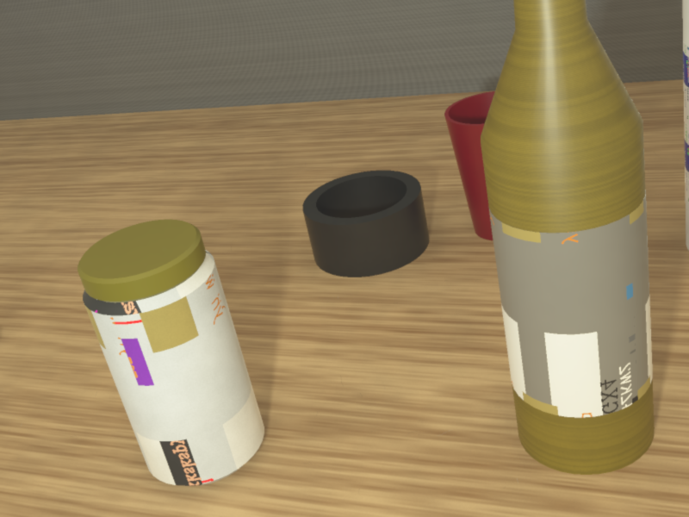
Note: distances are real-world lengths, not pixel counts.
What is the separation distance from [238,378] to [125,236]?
0.346 feet

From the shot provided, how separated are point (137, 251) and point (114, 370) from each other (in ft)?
0.229

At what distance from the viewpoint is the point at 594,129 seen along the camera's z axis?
1.313 feet

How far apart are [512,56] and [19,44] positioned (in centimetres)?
100.5

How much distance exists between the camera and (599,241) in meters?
0.421

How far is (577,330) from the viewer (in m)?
0.445

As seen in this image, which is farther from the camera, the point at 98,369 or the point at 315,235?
the point at 315,235

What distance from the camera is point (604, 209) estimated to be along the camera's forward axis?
414 mm

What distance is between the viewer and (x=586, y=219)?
16.34 inches

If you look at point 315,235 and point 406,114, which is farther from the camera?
point 406,114

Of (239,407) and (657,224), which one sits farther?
(657,224)

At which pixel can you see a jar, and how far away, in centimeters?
(172, 351), 49.1 centimeters

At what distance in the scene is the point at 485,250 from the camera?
723 millimetres

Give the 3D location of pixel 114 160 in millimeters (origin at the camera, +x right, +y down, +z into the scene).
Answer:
(-274, -117, 1080)

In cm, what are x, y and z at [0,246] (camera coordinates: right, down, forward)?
(-35.0, -1.3, 92.1)

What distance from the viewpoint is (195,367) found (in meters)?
0.501

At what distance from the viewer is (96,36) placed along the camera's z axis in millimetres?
1193

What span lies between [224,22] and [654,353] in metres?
0.734
